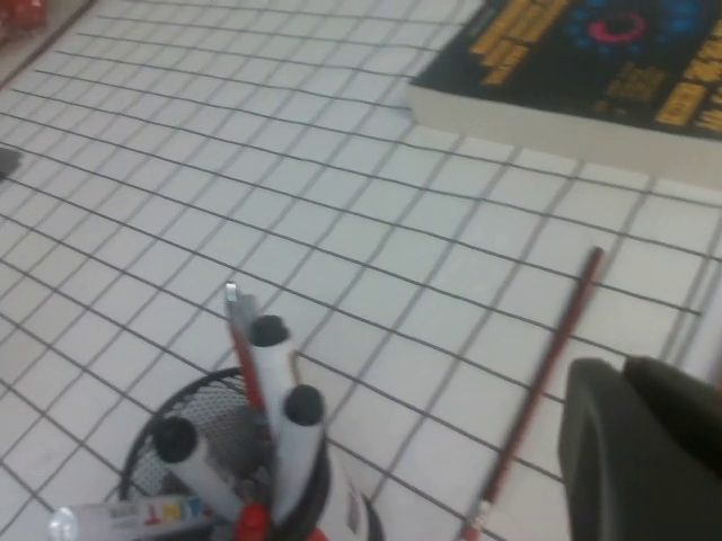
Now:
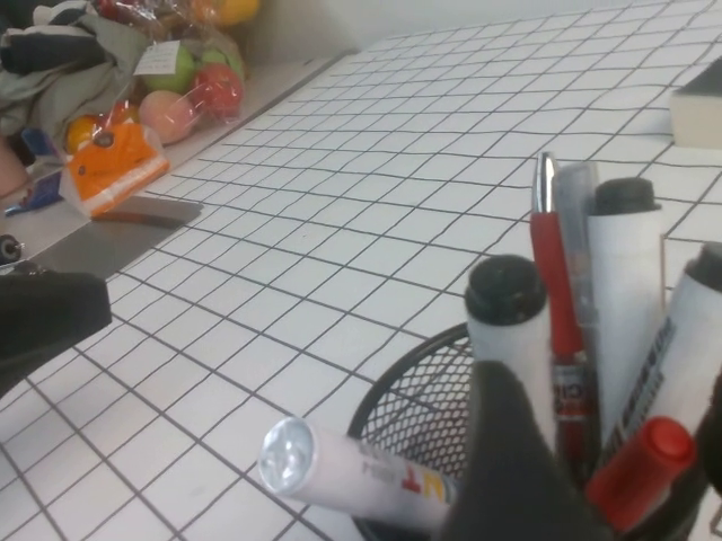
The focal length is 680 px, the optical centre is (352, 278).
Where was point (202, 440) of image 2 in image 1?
[46, 413]
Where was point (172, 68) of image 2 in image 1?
out of view
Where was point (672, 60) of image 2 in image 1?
[433, 16]
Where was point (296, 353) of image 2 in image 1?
[119, 329]
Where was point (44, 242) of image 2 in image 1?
out of view
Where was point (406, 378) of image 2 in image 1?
[167, 417]
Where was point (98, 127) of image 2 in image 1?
out of view
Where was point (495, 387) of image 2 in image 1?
on the gripper
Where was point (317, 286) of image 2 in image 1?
[133, 259]
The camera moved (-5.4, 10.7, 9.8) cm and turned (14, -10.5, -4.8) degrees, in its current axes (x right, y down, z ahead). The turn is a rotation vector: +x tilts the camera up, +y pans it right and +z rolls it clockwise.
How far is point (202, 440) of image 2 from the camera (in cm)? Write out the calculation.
Match in image 1: (46, 413)
Lens distortion: small
With the camera's turn undone = (46, 413) rotated by (-14, 10.5, 4.8) degrees = (152, 561)
Parallax in y = 561 - 440 = 121 px
Pixels from centre = 561 - 278 = 283 px
Depth = (focal length * move down - pixels from centre * move ahead) / parallax = (680 * 10.7 - 283 * 9.8) / 121 = (7276 - 2773.4) / 121 = 4502.6 / 121 = 37.2 cm
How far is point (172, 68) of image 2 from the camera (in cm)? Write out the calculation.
Match in image 1: out of view, so can't triangulate
Estimated depth ≈ 97.9 cm
